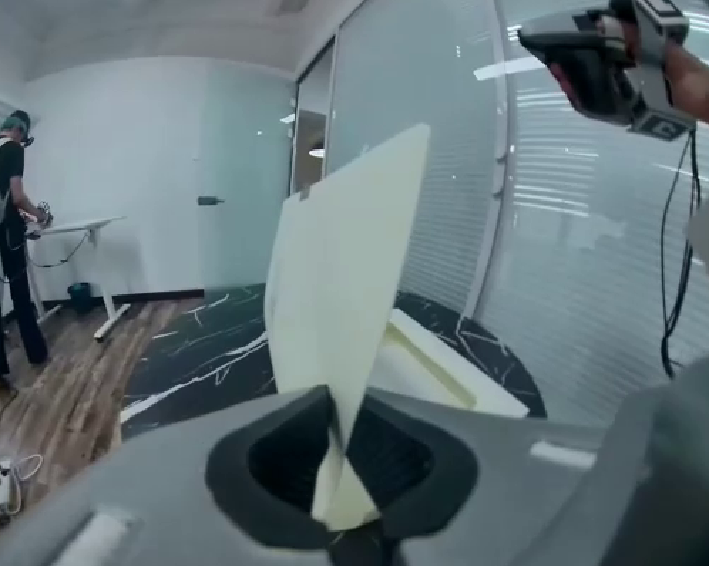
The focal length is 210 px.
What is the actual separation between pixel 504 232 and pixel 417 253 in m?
0.31

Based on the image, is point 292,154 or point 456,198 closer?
point 456,198

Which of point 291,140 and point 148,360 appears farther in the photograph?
point 291,140

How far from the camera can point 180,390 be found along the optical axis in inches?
8.82

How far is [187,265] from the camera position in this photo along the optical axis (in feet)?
5.41

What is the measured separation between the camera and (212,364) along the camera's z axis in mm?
286

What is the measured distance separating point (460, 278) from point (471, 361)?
1.034 feet

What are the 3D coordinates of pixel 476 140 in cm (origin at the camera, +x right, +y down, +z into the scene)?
(36.8, -41.5, 53.2)

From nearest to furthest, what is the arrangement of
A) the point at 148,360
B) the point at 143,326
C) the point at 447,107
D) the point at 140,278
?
the point at 148,360 → the point at 447,107 → the point at 143,326 → the point at 140,278

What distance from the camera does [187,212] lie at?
59.29 inches

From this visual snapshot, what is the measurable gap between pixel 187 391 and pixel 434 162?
87.4 cm

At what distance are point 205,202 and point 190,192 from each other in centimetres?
21.8

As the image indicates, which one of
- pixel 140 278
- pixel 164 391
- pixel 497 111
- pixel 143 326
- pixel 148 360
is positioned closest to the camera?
pixel 164 391

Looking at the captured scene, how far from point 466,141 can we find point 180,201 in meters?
2.07

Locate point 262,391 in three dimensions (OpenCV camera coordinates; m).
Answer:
(-0.126, 0.155, 0.266)

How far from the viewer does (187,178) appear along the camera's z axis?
1413mm

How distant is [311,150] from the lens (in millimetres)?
2053

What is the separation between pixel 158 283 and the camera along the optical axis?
1542 mm

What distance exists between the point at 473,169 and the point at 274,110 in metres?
1.96

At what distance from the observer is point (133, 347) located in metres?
0.97

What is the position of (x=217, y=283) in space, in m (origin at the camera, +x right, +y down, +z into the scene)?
(-1.281, 0.007, 1.766)

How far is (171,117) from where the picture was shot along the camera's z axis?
3.789ft

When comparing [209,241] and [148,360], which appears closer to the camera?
[148,360]
